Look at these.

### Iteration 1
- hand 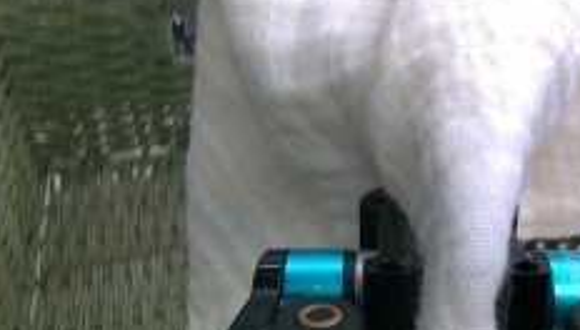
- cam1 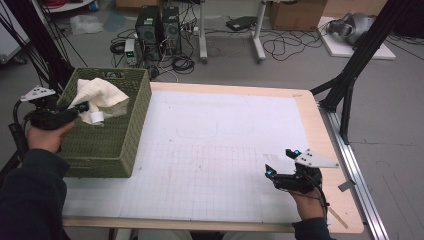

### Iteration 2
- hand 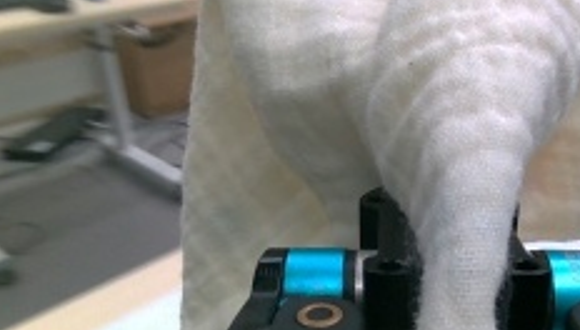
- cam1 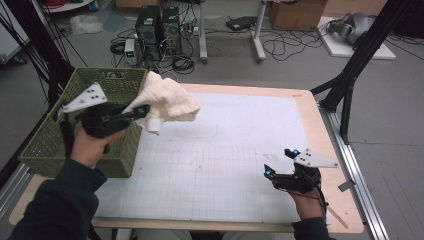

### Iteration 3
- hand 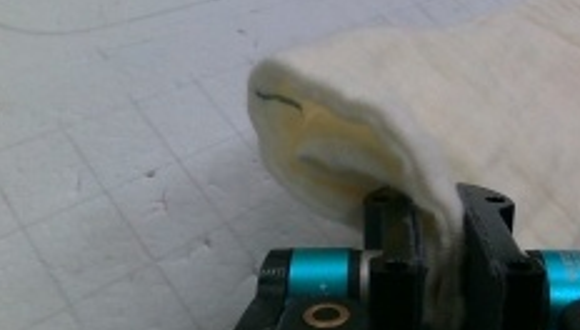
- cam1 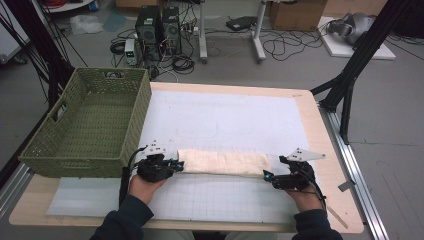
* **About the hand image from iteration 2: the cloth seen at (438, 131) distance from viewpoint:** 79 mm.
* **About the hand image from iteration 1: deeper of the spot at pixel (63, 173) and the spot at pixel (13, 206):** The spot at pixel (63, 173).
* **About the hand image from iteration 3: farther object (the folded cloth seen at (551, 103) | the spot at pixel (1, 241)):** The folded cloth seen at (551, 103).
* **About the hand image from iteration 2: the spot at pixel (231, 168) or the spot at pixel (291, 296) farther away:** The spot at pixel (231, 168).
